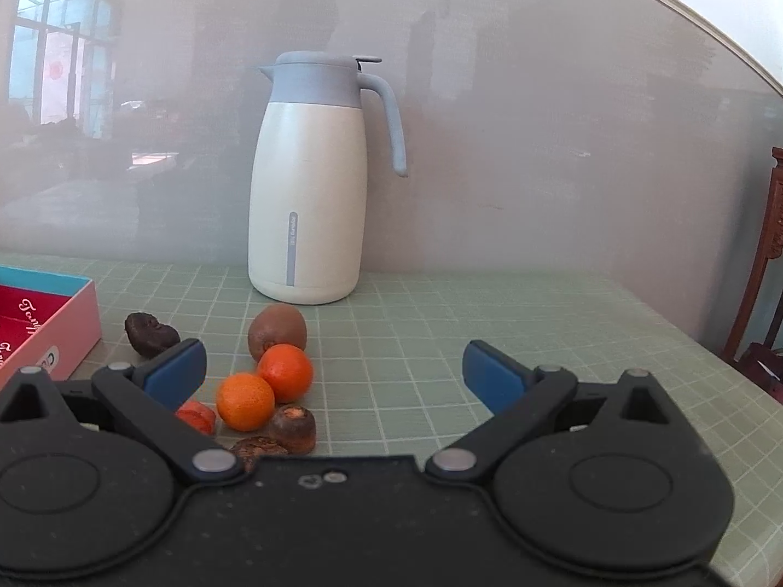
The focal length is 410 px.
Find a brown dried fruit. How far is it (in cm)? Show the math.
Position in the image: (279, 324)
Edge pixels: (248, 337), (305, 322)
Apparent size = sqrt((305 - 248)^2 + (337 - 322)^2) = 59 px
Actual size: about 4.6 cm
Distance from the camera = focal length * actual size / apparent size = 410 * 4.6 / 59 = 32.0 cm
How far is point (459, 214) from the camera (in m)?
0.54
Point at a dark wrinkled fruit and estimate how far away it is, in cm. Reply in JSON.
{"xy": [149, 336], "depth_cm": 29.5}
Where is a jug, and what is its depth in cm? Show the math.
Position in the image: (307, 213)
Edge pixels: (318, 303), (338, 55)
Apparent size = sqrt((338 - 318)^2 + (303 - 55)^2) = 249 px
Actual size: about 25.4 cm
Distance from the camera = focal length * actual size / apparent size = 410 * 25.4 / 249 = 41.8 cm
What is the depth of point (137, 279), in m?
0.44
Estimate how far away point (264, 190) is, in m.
0.41
